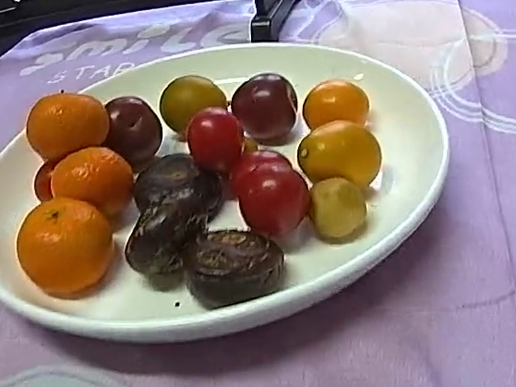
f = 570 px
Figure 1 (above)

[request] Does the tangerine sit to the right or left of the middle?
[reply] Left
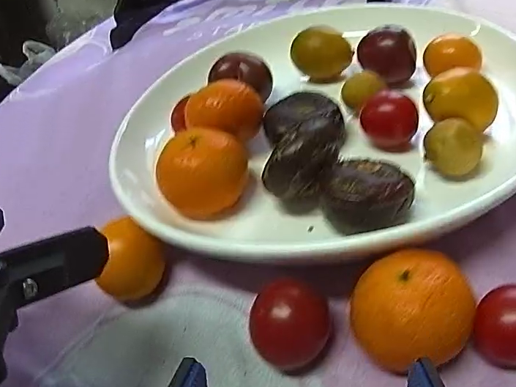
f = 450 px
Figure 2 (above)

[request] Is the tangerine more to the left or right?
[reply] Right
